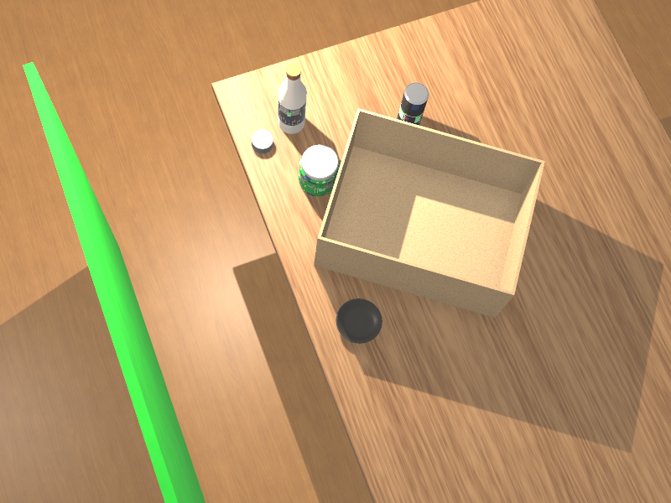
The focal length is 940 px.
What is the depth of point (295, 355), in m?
2.77
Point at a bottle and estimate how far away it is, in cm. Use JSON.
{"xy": [292, 101], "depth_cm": 196.4}
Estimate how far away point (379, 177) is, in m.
2.08
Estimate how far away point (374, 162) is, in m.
2.09
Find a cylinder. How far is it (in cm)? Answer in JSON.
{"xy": [262, 141], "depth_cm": 206.4}
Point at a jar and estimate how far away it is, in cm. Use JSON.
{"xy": [318, 170], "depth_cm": 197.0}
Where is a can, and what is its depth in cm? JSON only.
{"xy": [413, 103], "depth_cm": 199.9}
